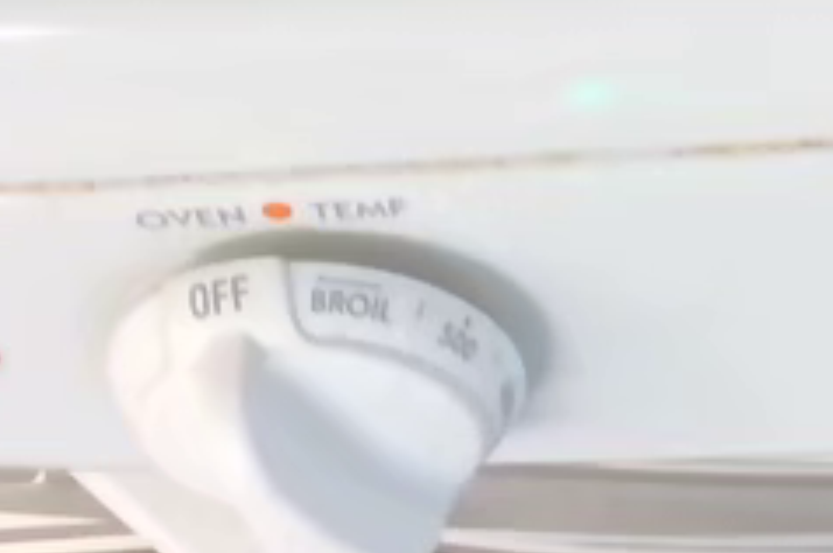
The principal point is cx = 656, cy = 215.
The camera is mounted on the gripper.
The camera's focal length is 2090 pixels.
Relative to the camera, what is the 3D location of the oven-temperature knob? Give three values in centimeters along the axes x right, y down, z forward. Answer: [-4.7, 2.3, 29.4]
